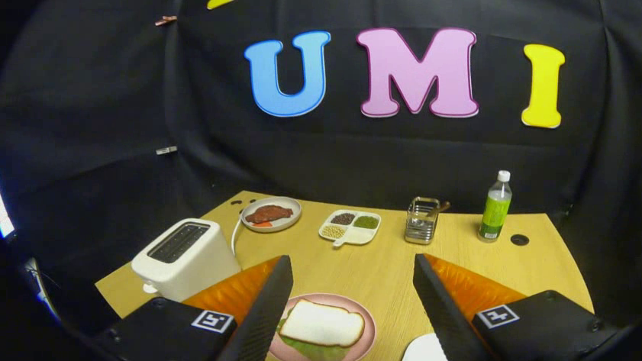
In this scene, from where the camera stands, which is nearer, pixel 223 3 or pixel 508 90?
pixel 508 90

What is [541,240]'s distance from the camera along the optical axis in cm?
42.3

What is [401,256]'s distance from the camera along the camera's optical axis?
0.544 m

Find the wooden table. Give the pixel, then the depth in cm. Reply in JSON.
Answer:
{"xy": [386, 263], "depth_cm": 53.0}

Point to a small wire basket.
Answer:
(421,220)

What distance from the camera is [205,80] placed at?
0.898 metres

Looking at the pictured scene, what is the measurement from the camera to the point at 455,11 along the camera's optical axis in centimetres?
46.5

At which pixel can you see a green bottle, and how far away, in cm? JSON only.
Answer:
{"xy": [495, 207], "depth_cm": 46.2}

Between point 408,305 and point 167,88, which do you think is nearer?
point 408,305

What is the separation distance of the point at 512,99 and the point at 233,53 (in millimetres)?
968

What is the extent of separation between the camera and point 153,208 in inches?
37.93

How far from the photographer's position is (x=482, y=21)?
17.55 inches

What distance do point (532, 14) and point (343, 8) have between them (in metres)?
0.594

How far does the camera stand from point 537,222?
0.492m

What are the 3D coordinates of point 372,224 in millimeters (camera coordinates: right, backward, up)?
(138, -670, -142)

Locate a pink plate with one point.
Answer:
[356,352]

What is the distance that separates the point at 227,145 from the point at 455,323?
1.047 meters

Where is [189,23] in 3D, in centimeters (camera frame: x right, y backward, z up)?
(-65.2, -81.3, 79.5)

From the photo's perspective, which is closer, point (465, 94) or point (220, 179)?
point (465, 94)

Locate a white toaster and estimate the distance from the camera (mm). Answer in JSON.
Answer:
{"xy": [184, 256], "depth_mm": 367}

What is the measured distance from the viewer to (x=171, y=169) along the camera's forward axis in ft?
3.429

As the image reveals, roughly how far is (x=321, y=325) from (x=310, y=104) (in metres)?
0.695
